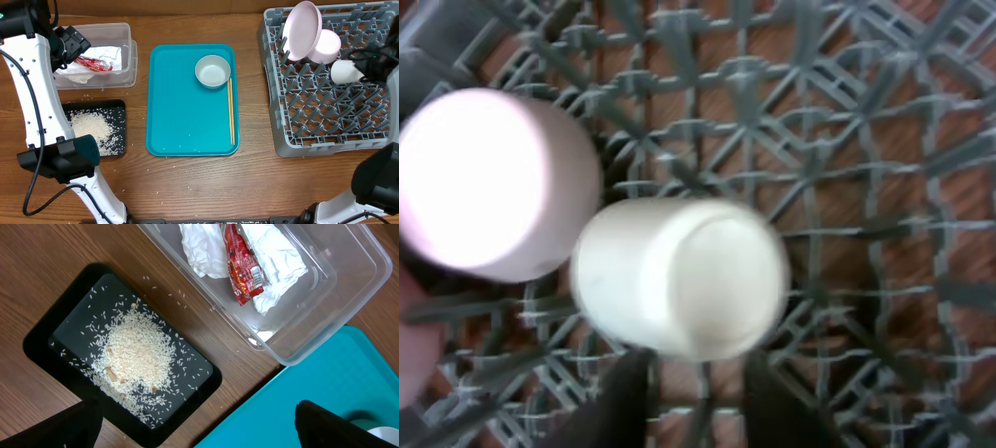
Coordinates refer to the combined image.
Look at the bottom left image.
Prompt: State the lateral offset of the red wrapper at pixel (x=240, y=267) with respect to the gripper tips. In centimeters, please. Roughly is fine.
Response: right 6 cm

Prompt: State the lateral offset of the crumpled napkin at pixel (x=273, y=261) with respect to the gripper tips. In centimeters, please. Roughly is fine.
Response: right 12 cm

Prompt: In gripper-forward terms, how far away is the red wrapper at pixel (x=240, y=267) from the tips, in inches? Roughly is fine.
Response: 10 in

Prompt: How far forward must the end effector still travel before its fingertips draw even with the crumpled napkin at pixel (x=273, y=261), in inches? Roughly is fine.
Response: 10 in

